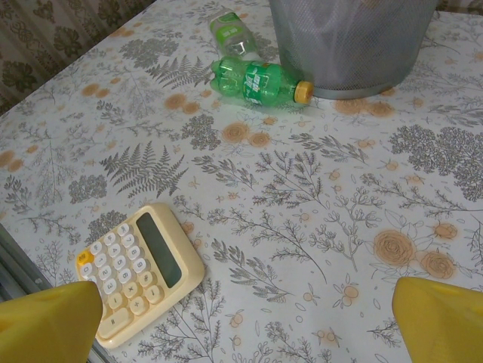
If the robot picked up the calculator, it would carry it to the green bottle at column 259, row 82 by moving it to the right in the frame.
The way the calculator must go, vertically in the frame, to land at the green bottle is up.
